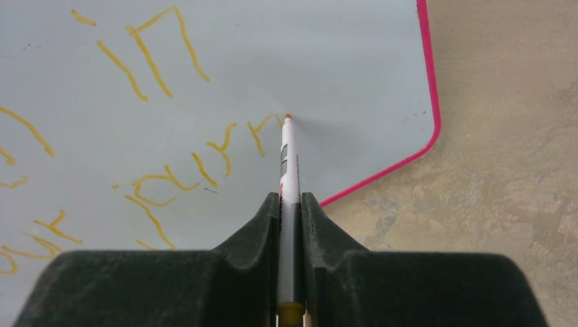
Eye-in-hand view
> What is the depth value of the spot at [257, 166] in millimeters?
209 mm
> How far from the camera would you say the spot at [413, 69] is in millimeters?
196 mm
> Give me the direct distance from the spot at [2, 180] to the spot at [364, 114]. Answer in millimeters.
227 mm
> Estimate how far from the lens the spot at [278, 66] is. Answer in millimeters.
174 mm
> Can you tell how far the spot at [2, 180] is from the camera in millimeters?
170 mm
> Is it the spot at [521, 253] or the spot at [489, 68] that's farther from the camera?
the spot at [489, 68]
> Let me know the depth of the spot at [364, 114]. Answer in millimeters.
207 mm
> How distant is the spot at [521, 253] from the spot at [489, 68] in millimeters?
171 mm
